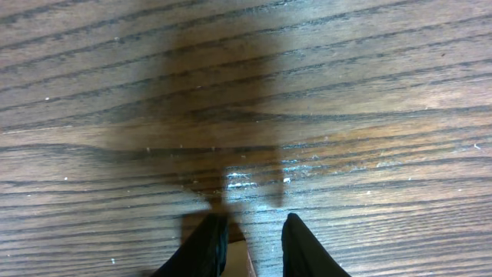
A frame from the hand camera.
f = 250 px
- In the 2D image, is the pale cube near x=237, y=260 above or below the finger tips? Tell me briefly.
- In the 2D image, the pale cube near x=237, y=260 is below the finger tips.
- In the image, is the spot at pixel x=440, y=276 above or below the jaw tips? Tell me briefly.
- In the image, the spot at pixel x=440, y=276 is below the jaw tips.
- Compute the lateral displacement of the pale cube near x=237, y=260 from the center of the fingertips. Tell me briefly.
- Roughly 3 mm to the left for the pale cube near x=237, y=260.
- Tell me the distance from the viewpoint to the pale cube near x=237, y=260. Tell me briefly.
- It's roughly 103 mm from the lens.
